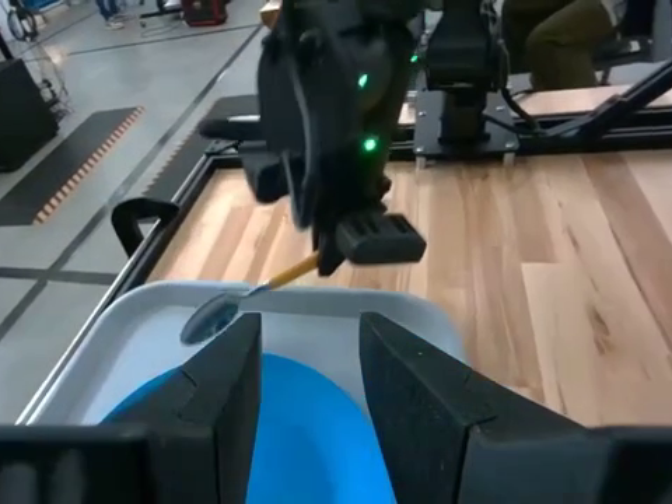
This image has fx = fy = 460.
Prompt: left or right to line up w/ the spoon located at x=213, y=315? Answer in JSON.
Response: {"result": "left"}

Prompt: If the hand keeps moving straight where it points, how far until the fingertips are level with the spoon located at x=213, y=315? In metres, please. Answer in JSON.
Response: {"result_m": 0.324}

